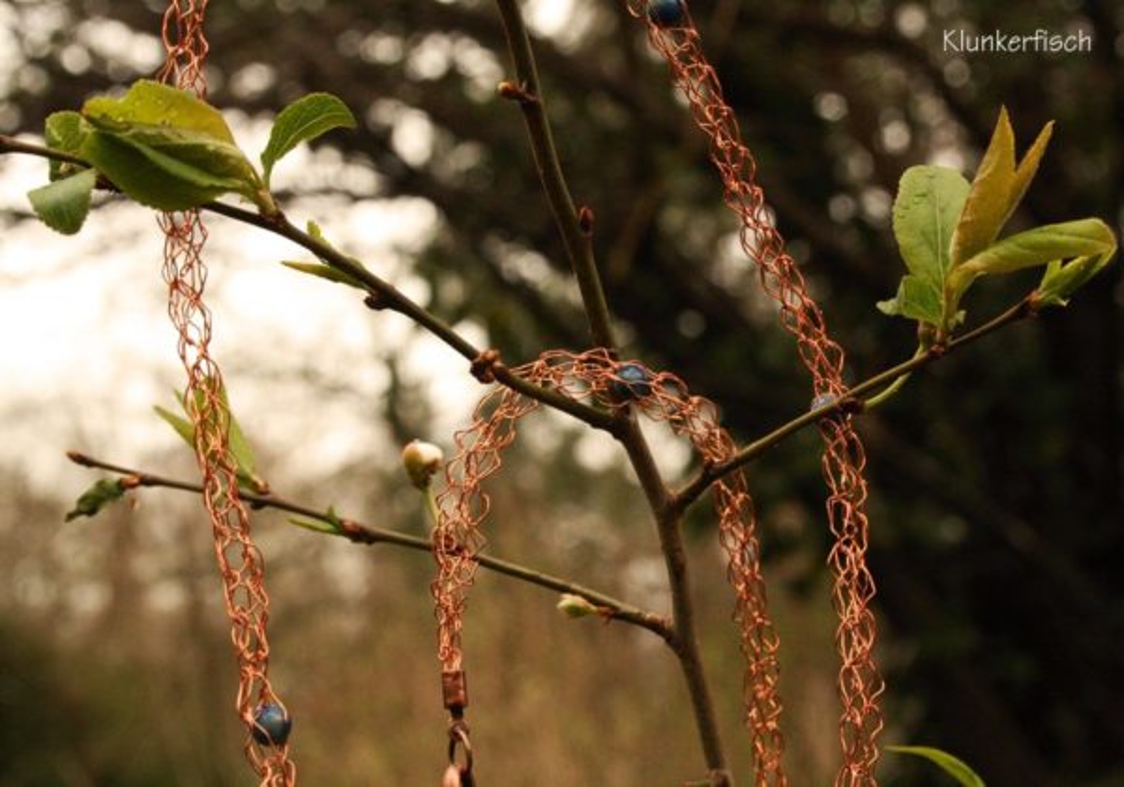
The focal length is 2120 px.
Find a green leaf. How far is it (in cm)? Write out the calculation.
Position in the image: (167, 148)
Edge pixels: (83, 115), (270, 201)
Size in pixels = sqrt((270 - 83)**2 + (201 - 115)**2) = 206 px
Actual size ~ 3.4 cm
Depth = focal length * actual size / size in pixels = 2120 * 3.4 / 206 = 35.0 cm
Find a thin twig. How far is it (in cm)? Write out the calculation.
Position in the image: (403, 542)
Edge pixels: (72, 452), (667, 621)
Size in pixels = sqrt((667 - 72)**2 + (621 - 452)**2) = 619 px
Actual size ~ 11.5 cm
Depth = focal length * actual size / size in pixels = 2120 * 11.5 / 619 = 39.4 cm
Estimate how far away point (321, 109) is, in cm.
38.0
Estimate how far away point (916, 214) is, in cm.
38.6
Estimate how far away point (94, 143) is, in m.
0.342
